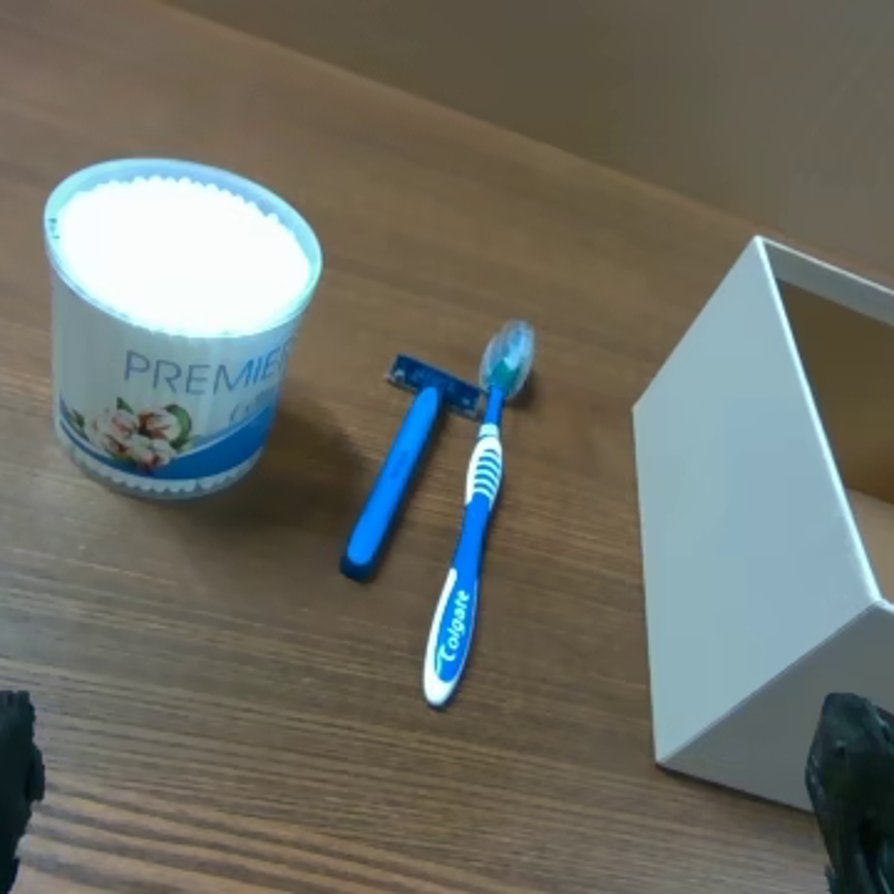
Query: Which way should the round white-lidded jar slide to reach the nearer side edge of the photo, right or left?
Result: left
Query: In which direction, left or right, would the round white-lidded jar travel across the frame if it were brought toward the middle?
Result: right
